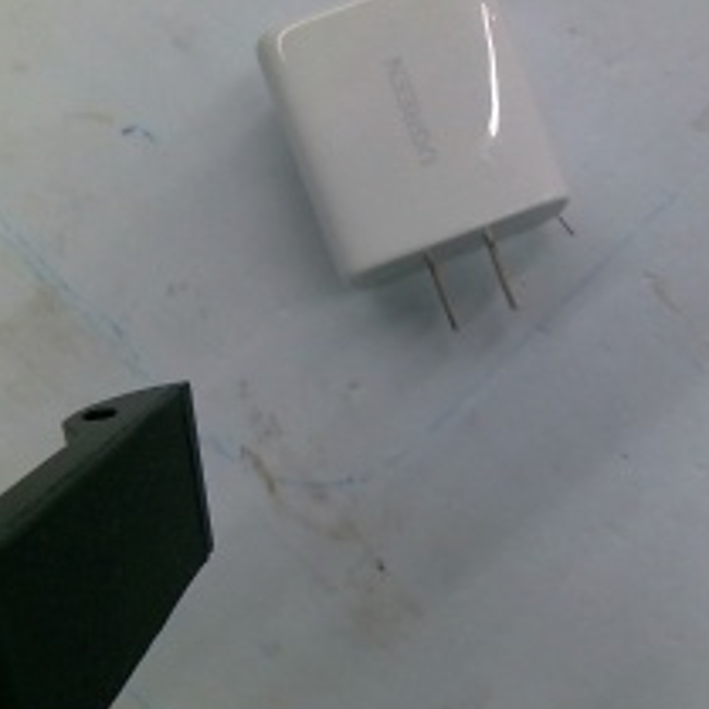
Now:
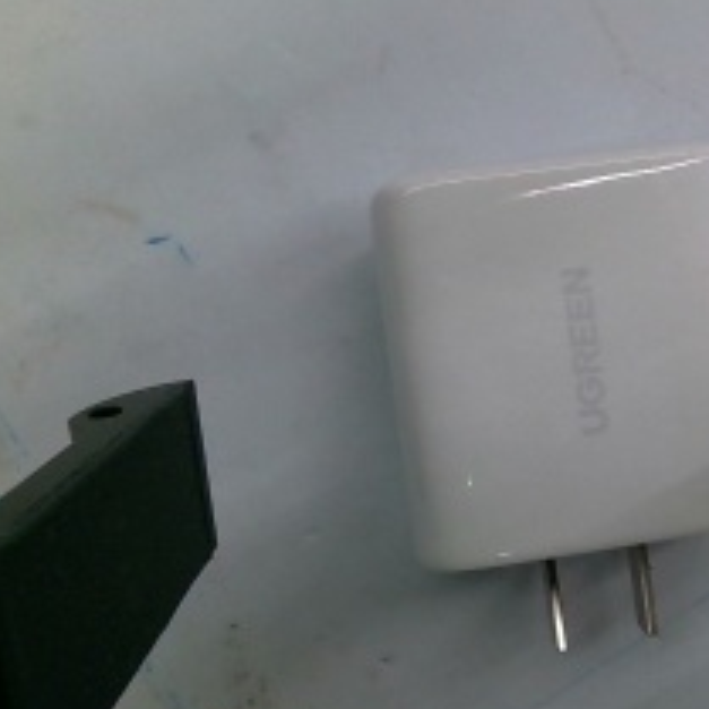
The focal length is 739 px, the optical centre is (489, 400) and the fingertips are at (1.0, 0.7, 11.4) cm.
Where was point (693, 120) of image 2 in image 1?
out of view
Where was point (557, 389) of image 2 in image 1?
[399, 140]
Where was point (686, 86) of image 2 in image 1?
out of view
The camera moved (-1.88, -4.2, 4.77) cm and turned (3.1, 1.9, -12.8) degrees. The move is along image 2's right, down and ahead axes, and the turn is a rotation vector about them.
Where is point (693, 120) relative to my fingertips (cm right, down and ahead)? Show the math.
Match in image 1: out of view, so can't triangulate
Estimated depth ≈ 11.9 cm
Right of the camera = (x − centre x) × depth ÷ focal length = (693 − 489) × 11.9 ÷ 739 = 3.3 cm
Down from the camera = (y − centre y) × depth ÷ focal length = (120 − 400) × 11.9 ÷ 739 = -4.5 cm
Offset = (right, down, depth) − fingertips = (3.3, -4.5, 11.9) − (1.0, 0.7, 11.4) = (2.3, -5.2, 0.5) cm
Would the fingertips close on that exact spot? no
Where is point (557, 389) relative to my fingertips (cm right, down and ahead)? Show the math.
Match in image 1: (399, 140)
Lens distortion: small
Corrected for the turn = (399, 140) rotated by (-3.1, -1.9, 12.8) degrees = (431, 167)
Disparity in y = 167 − 389 = -222 px
Pixels from centre = 167 − 400 = -233 px
Depth = (focal length × move down − pixels from centre × move ahead) ÷ disparity = (739 × (-4.2) − (-233) × 4.77) ÷ (-222) = (-3103.8 − (-1111.41)) ÷ (-222) = -1992.39 ÷ (-222) = 9.0 cm
Right of the camera = (x − centre x) × depth ÷ focal length = (557 − 489) × 9.0 ÷ 739 = 0.8 cm
Down from the camera = (y − centre y) × depth ÷ focal length = (389 − 400) × 9.0 ÷ 739 = -0.1 cm
Offset = (right, down, depth) − fingertips = (0.8, -0.1, 9.0) − (1.0, 0.7, 11.4) = (-0.2, -0.8, -2.4) cm
Would the fingertips close on that exact spot? maybe
